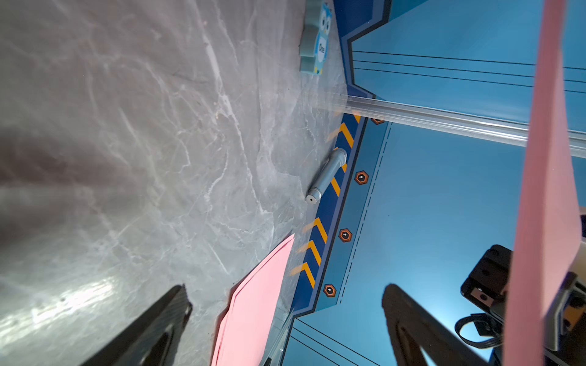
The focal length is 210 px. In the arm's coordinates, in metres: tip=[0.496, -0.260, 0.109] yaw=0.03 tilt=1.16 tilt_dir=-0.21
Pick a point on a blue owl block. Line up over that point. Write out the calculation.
Blue owl block: pixel (318, 13)
Spot straight below the gripper: (152, 230)
Gap right in the image ≈ 0.237 m
Gap up in the image ≈ 0.089 m
Image right, in the arm's axes = (cos(yaw), sin(yaw)) = (cos(0.03), sin(0.03)) = (1.000, 0.030)
Image up, in the arm's axes = (-sin(yaw), cos(yaw)) = (-0.030, 1.000)
Move = gap right × image right + gap up × image up = 0.237 × (1.000, 0.030) + 0.089 × (-0.030, 1.000) = (0.234, 0.096) m
Target = tip + move = (0.496, -0.260) + (0.234, 0.096) = (0.730, -0.164) m
Distance to move = √(0.234² + 0.096²) = 0.253 m
Lined up already (within 0.02 m)? 0.253 ≥ 0.02, so no
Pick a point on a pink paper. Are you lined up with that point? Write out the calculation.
Pink paper: pixel (245, 325)
Spot straight below the gripper: (152, 230)
Gap right in the image ≈ 0.038 m
Gap up in the image ≈ -0.269 m
Image right, in the arm's axes = (cos(yaw), sin(yaw)) = (cos(0.03), sin(0.03)) = (1.000, 0.030)
Image up, in the arm's axes = (-sin(yaw), cos(yaw)) = (-0.030, 1.000)
Move = gap right × image right + gap up × image up = 0.038 × (1.000, 0.030) + (-0.269) × (-0.030, 1.000) = (0.046, -0.268) m
Target = tip + move = (0.496, -0.260) + (0.046, -0.268) = (0.542, -0.528) m
Distance to move = √(0.046² + (-0.268)²) = 0.272 m
Lined up (within 0.02 m)? 0.272 ≥ 0.02, so no
